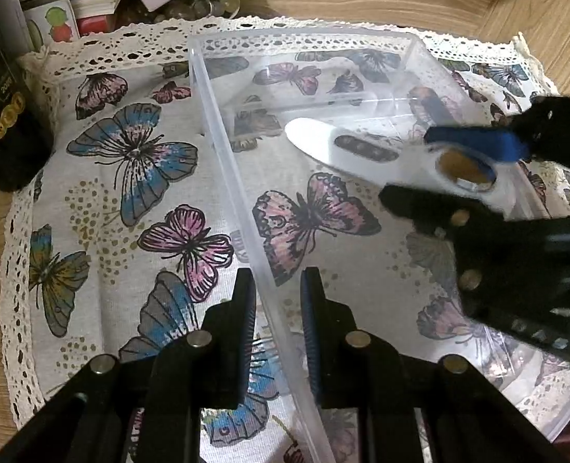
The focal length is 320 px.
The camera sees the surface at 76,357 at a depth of 133 millimetres.
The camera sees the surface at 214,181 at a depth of 194 millimetres.
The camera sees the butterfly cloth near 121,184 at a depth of 182 millimetres.
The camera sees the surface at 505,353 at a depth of 169 millimetres.
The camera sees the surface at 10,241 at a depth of 157 millimetres.
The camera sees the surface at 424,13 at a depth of 345 millimetres.
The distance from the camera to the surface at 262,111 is 213 millimetres.
